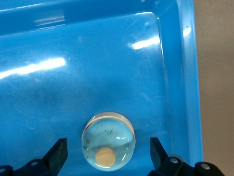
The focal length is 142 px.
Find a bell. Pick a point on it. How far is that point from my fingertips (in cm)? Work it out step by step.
Where the fingertips would meet: at (108, 140), depth ~ 16.4 cm
Bell: at (108, 141), depth ~ 14.3 cm
Forward = object depth - fingertip depth = 14.3 - 16.4 = -2.1 cm
Right of the fingertips ~ 0.2 cm
Down from the fingertips ~ -0.7 cm
Total distance = sqrt(forward**2 + right**2 + down**2) = sqrt((-2.1)**2 + 0.2**2 + (-0.7)**2) = 2.2 cm
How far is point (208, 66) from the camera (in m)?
0.166
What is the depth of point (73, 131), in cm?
18.0
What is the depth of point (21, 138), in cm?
18.3
